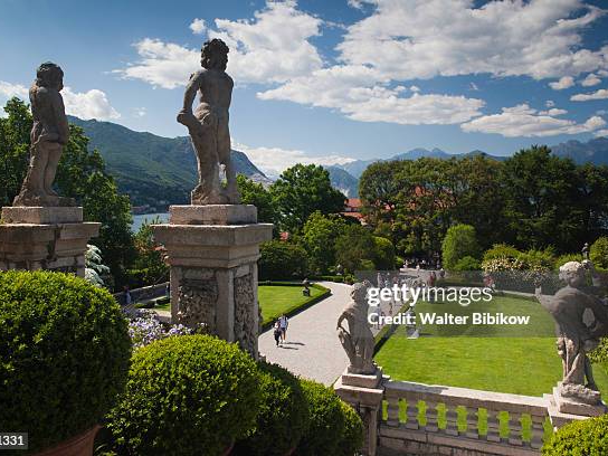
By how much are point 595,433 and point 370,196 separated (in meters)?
47.0

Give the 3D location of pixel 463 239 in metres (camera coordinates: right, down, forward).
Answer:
(12.52, 0.93, 35.33)

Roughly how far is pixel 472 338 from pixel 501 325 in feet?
7.68

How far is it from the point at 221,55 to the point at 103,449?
14.1ft

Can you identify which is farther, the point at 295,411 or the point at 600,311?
the point at 600,311

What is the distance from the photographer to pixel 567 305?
21.9 feet

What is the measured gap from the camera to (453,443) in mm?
7444

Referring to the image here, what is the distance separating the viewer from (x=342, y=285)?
114 feet

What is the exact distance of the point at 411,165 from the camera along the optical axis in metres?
48.4

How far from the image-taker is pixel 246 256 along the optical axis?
520 cm

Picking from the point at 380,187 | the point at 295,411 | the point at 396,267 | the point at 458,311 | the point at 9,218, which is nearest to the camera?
the point at 295,411

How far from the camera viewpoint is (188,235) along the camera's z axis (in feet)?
16.0

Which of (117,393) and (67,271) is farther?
(67,271)

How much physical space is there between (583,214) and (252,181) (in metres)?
31.8

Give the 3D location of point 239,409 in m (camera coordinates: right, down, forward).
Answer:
(-0.55, 1.56, 3.81)

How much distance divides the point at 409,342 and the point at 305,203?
32705mm

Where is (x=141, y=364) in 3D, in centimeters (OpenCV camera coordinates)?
(-140, 118, 380)

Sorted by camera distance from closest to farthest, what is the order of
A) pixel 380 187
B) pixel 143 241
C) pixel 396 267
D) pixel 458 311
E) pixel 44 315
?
pixel 44 315, pixel 458 311, pixel 143 241, pixel 396 267, pixel 380 187

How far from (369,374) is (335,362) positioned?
9095mm

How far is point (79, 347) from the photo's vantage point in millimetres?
2758

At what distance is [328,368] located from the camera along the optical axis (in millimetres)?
15855

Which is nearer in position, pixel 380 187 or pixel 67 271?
pixel 67 271

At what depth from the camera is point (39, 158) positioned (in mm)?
6119
